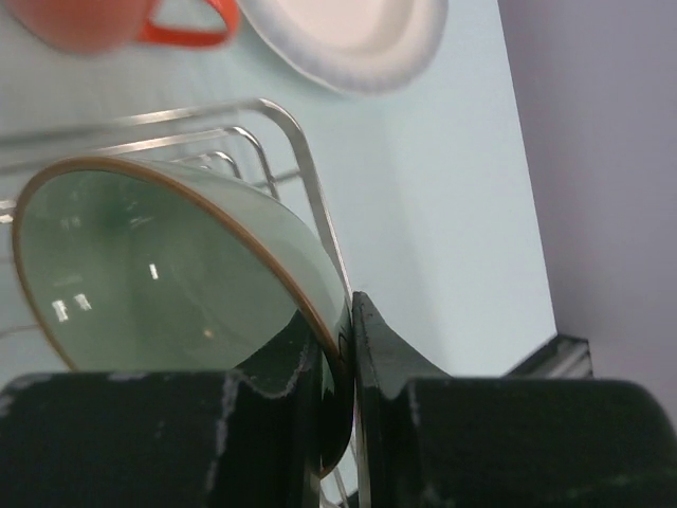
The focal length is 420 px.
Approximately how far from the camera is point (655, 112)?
0.422 metres

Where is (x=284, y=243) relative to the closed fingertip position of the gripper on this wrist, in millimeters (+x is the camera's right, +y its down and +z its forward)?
(-14, -20, -43)

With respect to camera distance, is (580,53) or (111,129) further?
(580,53)

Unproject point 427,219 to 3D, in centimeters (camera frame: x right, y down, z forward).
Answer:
(8.1, -3.6, 39.6)

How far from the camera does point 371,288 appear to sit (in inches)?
14.09

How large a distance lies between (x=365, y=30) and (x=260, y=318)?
0.288 meters

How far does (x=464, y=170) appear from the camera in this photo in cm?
42.5

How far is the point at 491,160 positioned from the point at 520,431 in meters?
0.458

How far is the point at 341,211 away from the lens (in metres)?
0.339

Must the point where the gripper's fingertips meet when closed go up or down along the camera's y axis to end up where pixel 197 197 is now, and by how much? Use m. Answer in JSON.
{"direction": "up", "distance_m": 0.031}

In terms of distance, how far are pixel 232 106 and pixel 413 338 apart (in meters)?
0.251

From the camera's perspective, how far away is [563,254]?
547 mm

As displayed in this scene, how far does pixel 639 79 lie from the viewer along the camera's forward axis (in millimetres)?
423

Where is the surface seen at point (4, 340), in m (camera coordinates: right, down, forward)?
(-0.181, 0.045, 0.219)

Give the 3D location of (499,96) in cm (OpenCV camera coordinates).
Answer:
(17.4, -17.8, 45.7)

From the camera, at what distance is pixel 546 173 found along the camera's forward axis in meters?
0.526

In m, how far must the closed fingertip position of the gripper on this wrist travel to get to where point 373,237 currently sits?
0.214

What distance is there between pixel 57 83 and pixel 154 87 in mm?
52

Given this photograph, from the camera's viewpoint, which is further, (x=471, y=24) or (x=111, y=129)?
(x=471, y=24)

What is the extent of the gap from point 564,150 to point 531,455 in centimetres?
55.7

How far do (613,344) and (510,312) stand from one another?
0.185m

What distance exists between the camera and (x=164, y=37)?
22.1cm

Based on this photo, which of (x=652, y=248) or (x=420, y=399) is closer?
(x=420, y=399)

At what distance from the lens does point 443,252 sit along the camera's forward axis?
1.338ft

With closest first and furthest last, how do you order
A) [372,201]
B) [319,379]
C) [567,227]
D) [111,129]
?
[319,379], [111,129], [372,201], [567,227]

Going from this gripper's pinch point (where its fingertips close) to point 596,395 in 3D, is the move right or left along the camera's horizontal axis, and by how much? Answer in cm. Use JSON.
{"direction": "right", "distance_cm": 2.2}

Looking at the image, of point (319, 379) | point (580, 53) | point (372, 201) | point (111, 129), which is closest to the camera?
point (319, 379)
